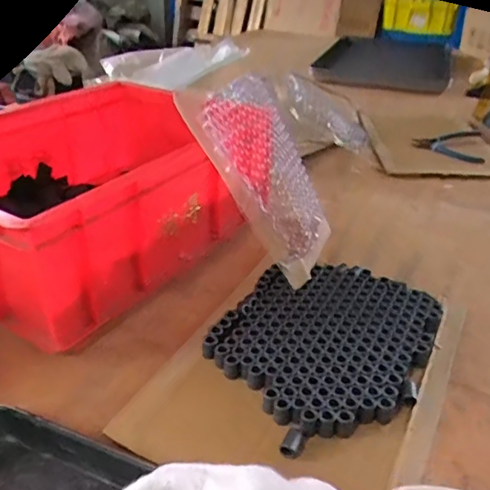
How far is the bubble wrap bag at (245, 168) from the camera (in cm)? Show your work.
Endpoints: (186, 90), (306, 282)
Actual span ≈ 27.9 cm
Span in pixels = √((306 − 186)² + (282 − 90)²) = 226 px
Focal length ≈ 520 px
Depth = focal length × actual span ÷ span in pixels = 520 × 27.9 ÷ 226 = 64.2 cm
